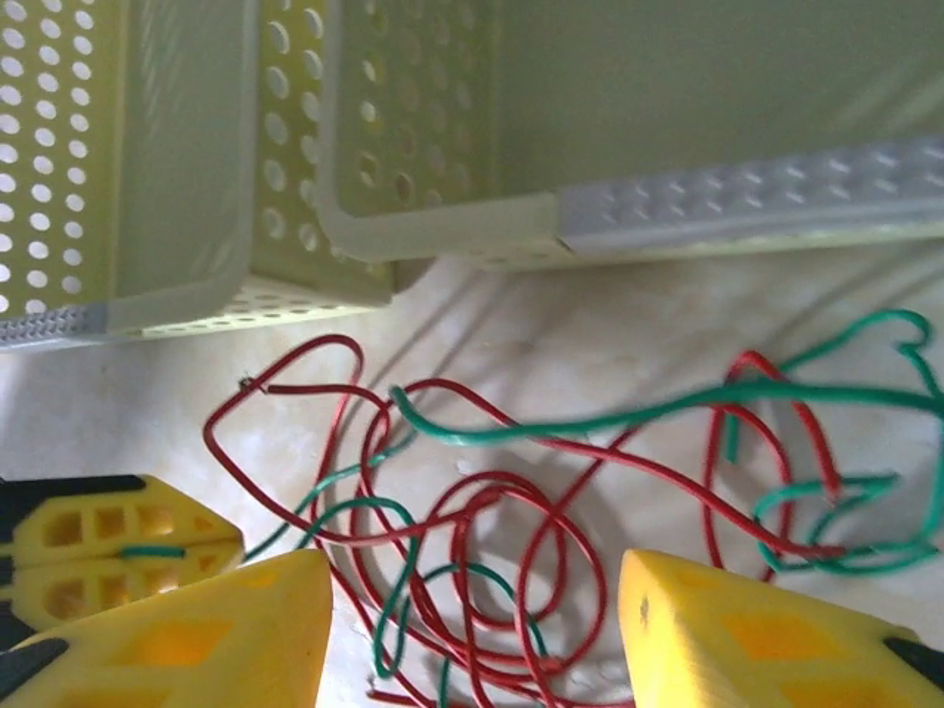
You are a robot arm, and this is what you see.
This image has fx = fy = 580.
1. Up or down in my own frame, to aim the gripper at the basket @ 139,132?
up
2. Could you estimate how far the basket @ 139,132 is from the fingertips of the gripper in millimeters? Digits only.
336
